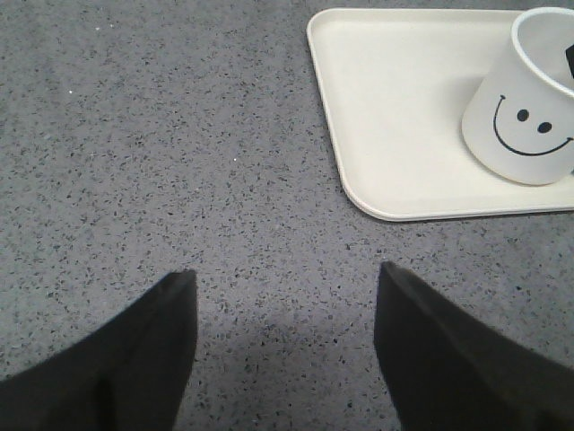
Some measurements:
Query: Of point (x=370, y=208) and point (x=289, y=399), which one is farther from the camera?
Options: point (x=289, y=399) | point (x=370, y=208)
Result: point (x=370, y=208)
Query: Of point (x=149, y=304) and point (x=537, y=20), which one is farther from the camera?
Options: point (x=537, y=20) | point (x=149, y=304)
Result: point (x=537, y=20)
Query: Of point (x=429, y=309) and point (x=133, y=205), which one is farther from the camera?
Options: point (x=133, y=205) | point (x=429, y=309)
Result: point (x=133, y=205)
